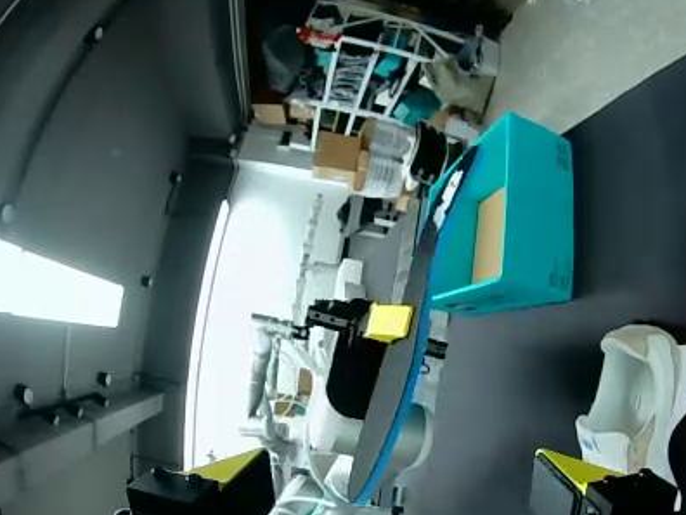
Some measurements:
Query: Estimate the camera's range to the point at <503, 387>.
Result: 60.3 cm
Query: Estimate the camera's range to the point at <641, 238>.
Result: 35.5 cm
Query: Estimate the camera's range to the point at <565, 248>.
Result: 49.0 cm
Query: Estimate the camera's range to the point at <444, 446>.
Result: 77.3 cm
Query: Estimate the camera's range to the point at <295, 368>.
Result: 454.6 cm
Query: Estimate the camera's range to the point at <636, 182>.
Result: 37.7 cm
